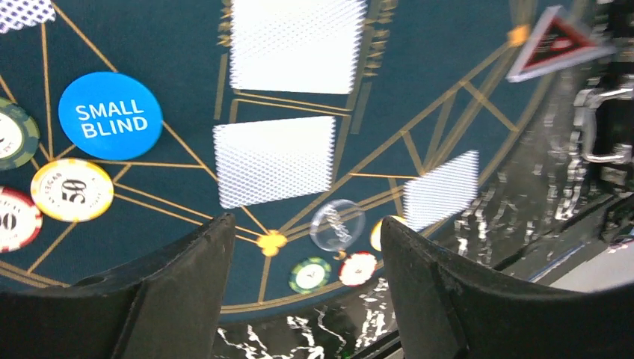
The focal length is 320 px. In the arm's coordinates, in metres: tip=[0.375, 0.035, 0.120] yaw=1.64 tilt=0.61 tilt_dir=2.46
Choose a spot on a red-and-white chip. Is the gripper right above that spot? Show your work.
Red-and-white chip: at (20, 215)
Where the gripper would land: (247, 153)
Offset right in the picture ≈ -0.135 m
Offset up in the picture ≈ -0.017 m
Picture right, in the arm's axes = (cos(yaw), sin(yaw)) = (cos(1.64), sin(1.64)) = (-0.069, 0.998)
Picture up, in the arm's axes = (-sin(yaw), cos(yaw)) = (-0.998, -0.069)
Move = offset right × picture right + offset up × picture up = -0.135 × (-0.069, 0.998) + (-0.017) × (-0.998, -0.069) = (0.026, -0.134) m
New position = tip + move = (0.375, 0.035) + (0.026, -0.134) = (0.401, -0.099) m
Length of the move = √(0.026² + (-0.134)²) = 0.136 m
Lined up (within 0.02 m)? 0.136 ≥ 0.02, so no
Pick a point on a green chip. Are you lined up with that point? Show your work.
Green chip: at (311, 272)
Where the gripper would land: (247, 153)
Offset right in the picture ≈ 0.050 m
Offset up in the picture ≈ -0.126 m
Picture right, in the arm's axes = (cos(yaw), sin(yaw)) = (cos(1.64), sin(1.64)) = (-0.069, 0.998)
Picture up, in the arm's axes = (-sin(yaw), cos(yaw)) = (-0.998, -0.069)
Move = offset right × picture right + offset up × picture up = 0.050 × (-0.069, 0.998) + (-0.126) × (-0.998, -0.069) = (0.122, 0.059) m
New position = tip + move = (0.375, 0.035) + (0.122, 0.059) = (0.497, 0.094) m
Length of the move = √(0.122² + 0.059²) = 0.136 m
Lined up (within 0.02 m)? 0.136 ≥ 0.02, so no
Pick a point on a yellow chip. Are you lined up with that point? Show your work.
Yellow chip: at (71, 185)
Where the gripper would land: (247, 153)
Offset right in the picture ≈ -0.107 m
Offset up in the picture ≈ -0.003 m
Picture right, in the arm's axes = (cos(yaw), sin(yaw)) = (cos(1.64), sin(1.64)) = (-0.069, 0.998)
Picture up, in the arm's axes = (-sin(yaw), cos(yaw)) = (-0.998, -0.069)
Move = offset right × picture right + offset up × picture up = -0.107 × (-0.069, 0.998) + (-0.003) × (-0.998, -0.069) = (0.010, -0.107) m
New position = tip + move = (0.375, 0.035) + (0.010, -0.107) = (0.385, -0.072) m
Length of the move = √(0.010² + (-0.107)²) = 0.107 m
Lined up (within 0.02 m)? 0.107 ≥ 0.02, so no
